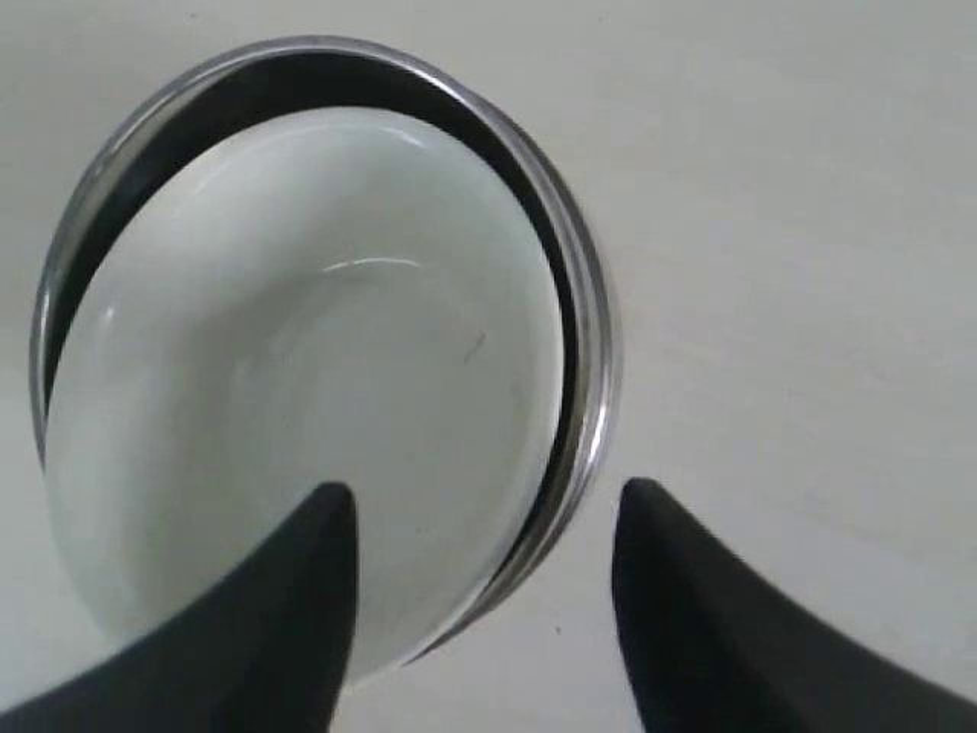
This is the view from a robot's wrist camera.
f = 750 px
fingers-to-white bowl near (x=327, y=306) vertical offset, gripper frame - 0.002 metres up.
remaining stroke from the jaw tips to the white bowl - 0.112 metres.
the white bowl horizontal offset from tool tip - 0.046 metres to the left.
